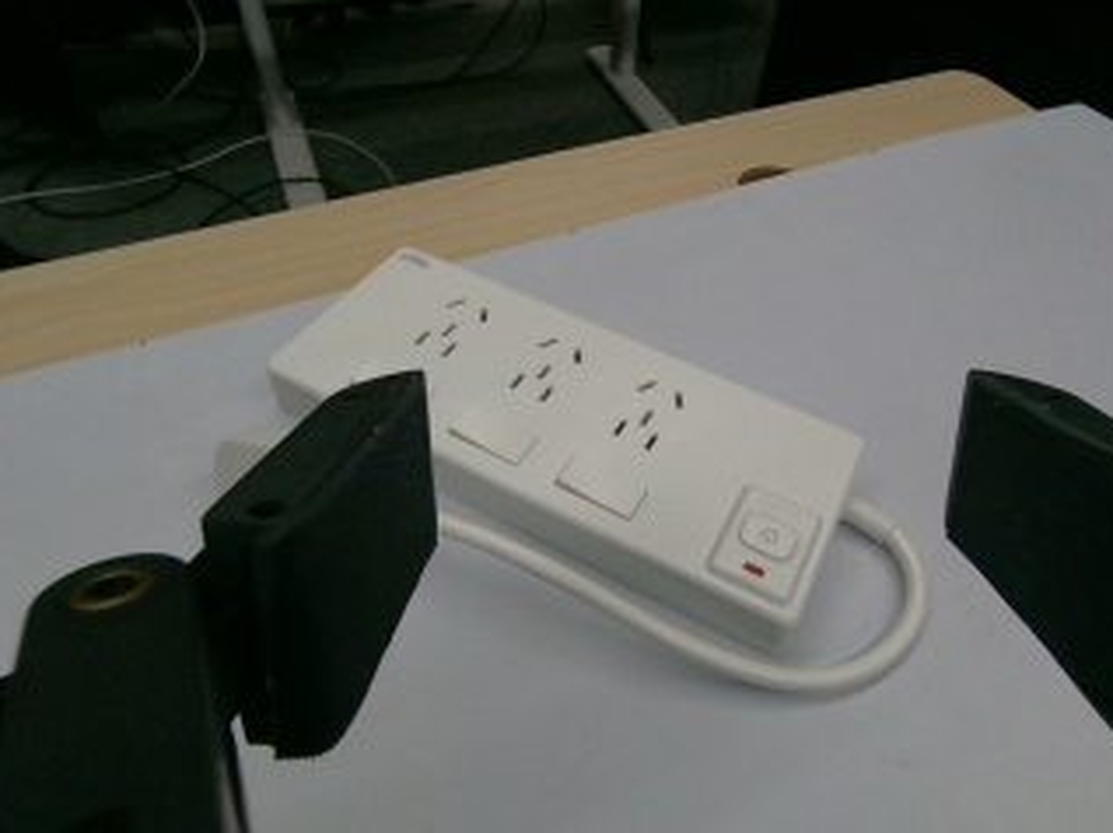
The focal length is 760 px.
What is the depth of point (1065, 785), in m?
0.232
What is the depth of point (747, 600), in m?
0.238
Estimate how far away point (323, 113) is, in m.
1.706
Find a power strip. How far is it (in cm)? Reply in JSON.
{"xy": [673, 477], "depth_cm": 26.6}
